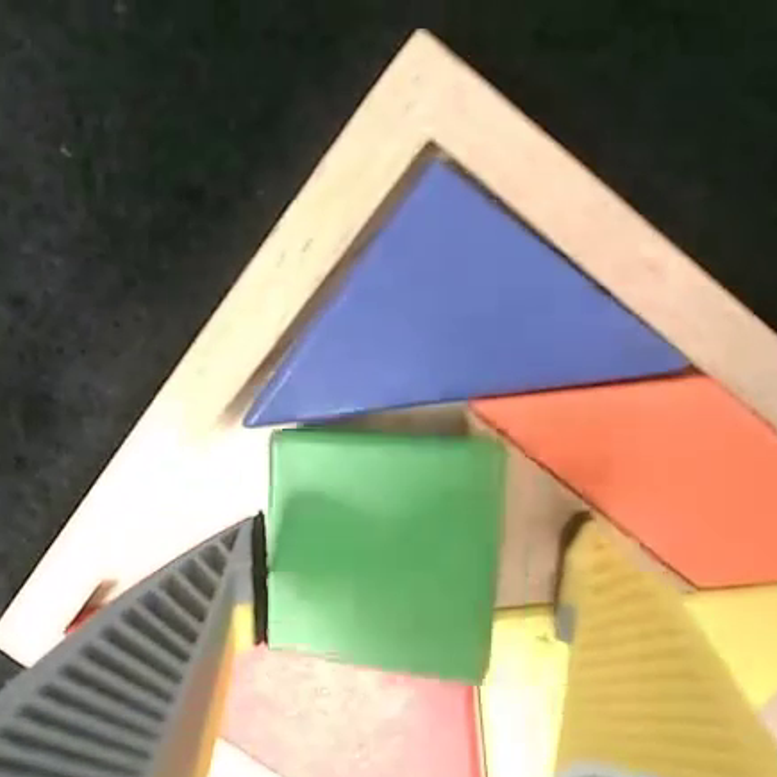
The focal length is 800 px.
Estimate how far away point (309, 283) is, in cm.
13.5
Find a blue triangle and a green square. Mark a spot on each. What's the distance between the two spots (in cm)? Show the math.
Blue triangle: at (458, 308), depth ≈ 13.1 cm
Green square: at (386, 522), depth ≈ 13.6 cm
Difference in the image plane ≈ 3.7 cm
Depth difference = 13.6 - 13.1 = 0.5 cm
Straight-line distance = sqrt(difference in the image plane^2 + depth difference^2) = sqrt(3.7^2 + 0.5^2) = 3.7 cm
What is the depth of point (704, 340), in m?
0.130
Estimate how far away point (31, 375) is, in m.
0.148
